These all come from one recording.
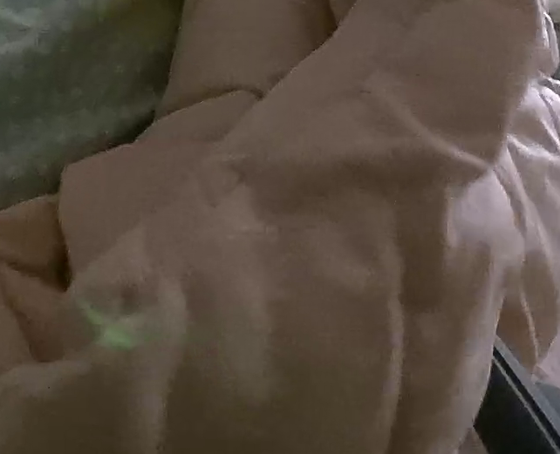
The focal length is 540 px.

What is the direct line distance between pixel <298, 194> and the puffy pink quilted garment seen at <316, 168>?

about 0.5 centimeters

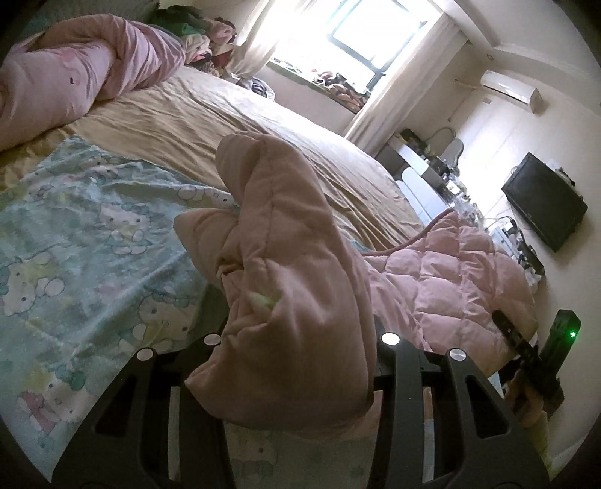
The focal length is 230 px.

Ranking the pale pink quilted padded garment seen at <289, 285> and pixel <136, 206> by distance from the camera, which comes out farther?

pixel <136, 206>

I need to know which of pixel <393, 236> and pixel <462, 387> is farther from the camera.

pixel <393, 236>

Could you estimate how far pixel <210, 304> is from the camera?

about 27.3 centimeters

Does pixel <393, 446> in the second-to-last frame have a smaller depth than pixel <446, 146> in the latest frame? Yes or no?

yes

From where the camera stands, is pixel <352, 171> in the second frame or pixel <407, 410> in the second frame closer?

pixel <407, 410> in the second frame

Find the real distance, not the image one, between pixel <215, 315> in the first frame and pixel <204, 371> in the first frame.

about 0.8 centimeters

